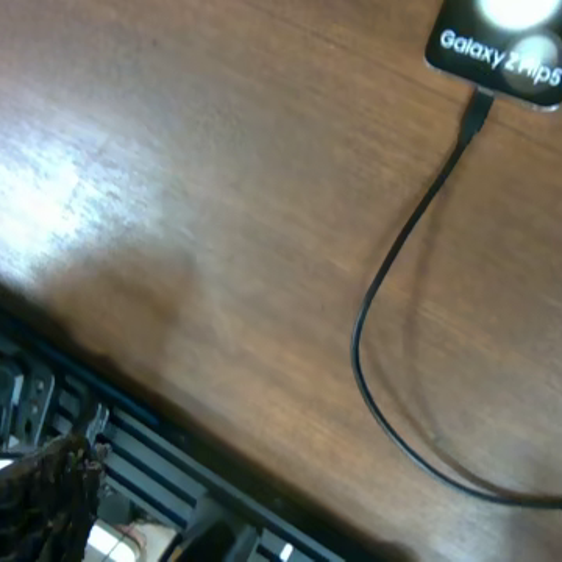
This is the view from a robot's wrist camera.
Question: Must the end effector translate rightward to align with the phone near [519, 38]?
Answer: Yep.

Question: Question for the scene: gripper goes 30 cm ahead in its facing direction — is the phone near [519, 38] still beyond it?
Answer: Nope.

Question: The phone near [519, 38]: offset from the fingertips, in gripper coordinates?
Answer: The fingertips will meet the phone near [519, 38] after a gripper-frame move of 8.1 cm to the right, 7.6 cm up and 18.7 cm forward.

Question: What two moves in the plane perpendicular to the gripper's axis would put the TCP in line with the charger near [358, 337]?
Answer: Move the gripper 0.8 cm to the right and 8.0 cm down.

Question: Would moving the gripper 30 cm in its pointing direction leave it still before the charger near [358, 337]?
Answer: Nope.

